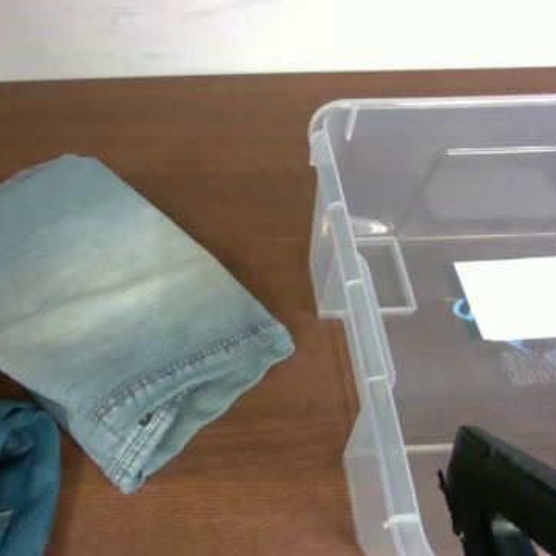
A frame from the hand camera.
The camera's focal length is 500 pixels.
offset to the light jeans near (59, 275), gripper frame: 0.11 m to the left, 0.08 m down, 0.26 m forward
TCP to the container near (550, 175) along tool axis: 0.30 m
